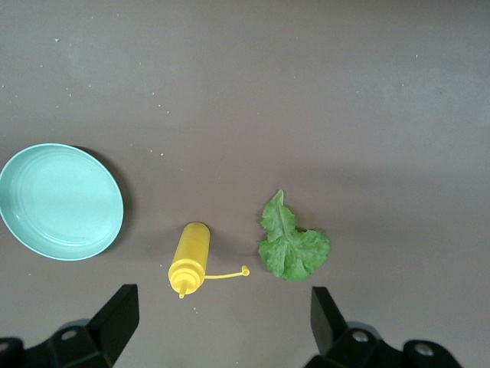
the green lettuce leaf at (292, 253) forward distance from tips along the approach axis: 13.6 in.
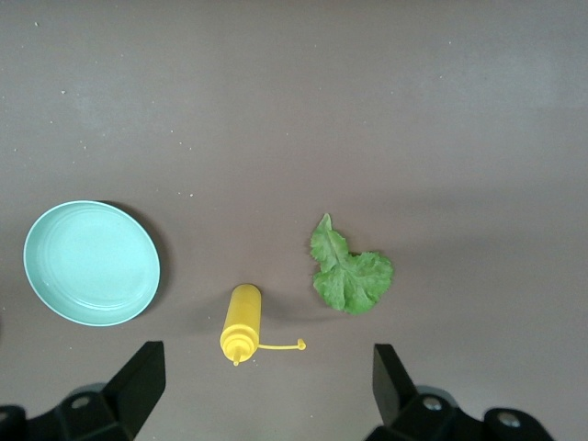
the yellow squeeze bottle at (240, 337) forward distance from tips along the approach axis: 10.0 in.
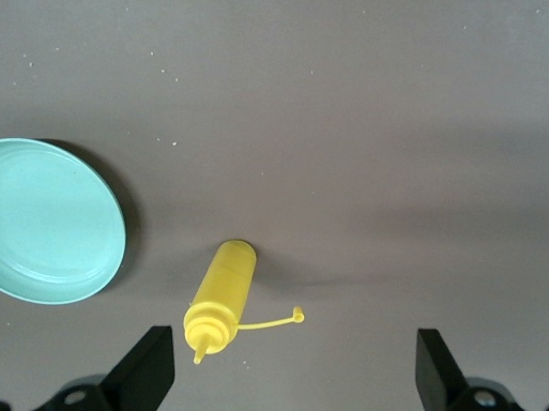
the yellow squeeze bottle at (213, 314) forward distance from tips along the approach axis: 7.3 in.
